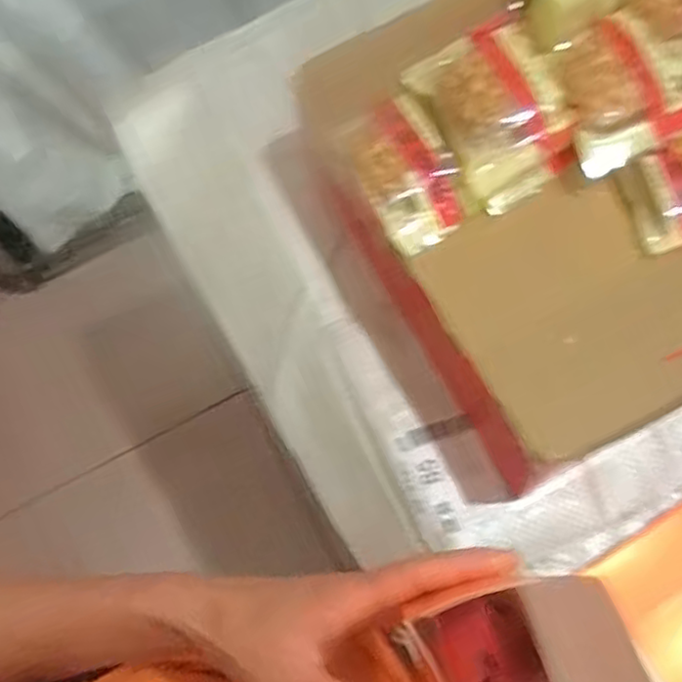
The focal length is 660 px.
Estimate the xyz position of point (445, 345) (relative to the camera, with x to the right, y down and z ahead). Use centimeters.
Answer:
(7.7, 0.8, 47.3)

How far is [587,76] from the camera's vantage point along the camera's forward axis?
504mm

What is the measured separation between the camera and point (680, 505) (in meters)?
0.408

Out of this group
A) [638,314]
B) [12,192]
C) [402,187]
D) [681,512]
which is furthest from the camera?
[12,192]

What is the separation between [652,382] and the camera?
0.456 metres

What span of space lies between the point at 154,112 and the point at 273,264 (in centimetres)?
17.5

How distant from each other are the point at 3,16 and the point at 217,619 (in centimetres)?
93.1

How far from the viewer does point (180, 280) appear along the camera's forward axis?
1.329 meters

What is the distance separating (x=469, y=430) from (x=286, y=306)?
0.569 feet

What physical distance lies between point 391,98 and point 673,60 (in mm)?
212

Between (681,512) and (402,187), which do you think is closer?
(681,512)

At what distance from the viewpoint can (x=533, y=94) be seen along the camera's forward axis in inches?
19.96

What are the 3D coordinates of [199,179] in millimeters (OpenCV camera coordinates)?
(-110, -122, 594)

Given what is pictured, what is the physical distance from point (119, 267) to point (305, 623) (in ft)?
3.858

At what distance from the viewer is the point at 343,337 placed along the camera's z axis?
0.504 meters

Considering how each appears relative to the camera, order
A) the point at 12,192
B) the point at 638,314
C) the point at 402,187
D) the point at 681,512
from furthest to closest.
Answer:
the point at 12,192, the point at 402,187, the point at 638,314, the point at 681,512

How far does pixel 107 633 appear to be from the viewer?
1.015 feet

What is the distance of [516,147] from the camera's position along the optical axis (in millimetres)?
511

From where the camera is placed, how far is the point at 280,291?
1.764 feet

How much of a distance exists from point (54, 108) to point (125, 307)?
0.369 metres

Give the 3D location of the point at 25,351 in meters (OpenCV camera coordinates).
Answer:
(-0.577, 0.043, 1.331)

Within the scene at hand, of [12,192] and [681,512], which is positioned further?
[12,192]
